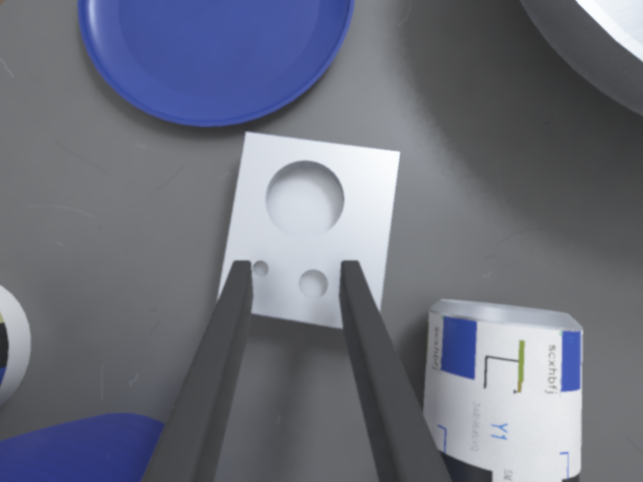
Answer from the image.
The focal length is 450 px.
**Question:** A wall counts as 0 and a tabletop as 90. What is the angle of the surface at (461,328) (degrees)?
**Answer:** around 41 deg

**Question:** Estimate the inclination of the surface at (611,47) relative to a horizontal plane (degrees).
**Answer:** around 85 deg

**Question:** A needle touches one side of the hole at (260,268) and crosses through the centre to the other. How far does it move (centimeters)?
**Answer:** around 0.7 cm

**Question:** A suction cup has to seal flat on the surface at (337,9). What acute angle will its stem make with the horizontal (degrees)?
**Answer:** around 67 deg

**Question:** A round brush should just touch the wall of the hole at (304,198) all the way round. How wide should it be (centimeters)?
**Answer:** around 3.3 cm

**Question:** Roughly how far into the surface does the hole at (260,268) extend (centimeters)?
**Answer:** around 0.5 cm

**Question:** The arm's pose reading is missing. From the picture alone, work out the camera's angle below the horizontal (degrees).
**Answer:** around 86 deg

